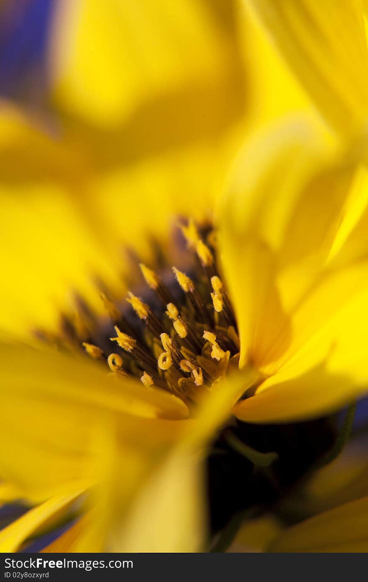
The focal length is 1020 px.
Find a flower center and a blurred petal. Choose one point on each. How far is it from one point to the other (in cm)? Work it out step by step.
Flower center: at (171, 325), depth ≈ 7.1 cm
Blurred petal: at (278, 234), depth ≈ 5.4 cm
Difference in the image plane ≈ 0.8 cm
Depth difference = 7.1 - 5.4 = 1.7 cm
Distance = √(difference in the image plane² + depth difference²) = √(0.8² + 1.7²) = 1.9 cm
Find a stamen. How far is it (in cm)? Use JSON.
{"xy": [193, 296], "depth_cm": 6.8}
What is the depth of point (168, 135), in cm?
7.2
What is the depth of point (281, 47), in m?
0.052
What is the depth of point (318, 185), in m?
0.054
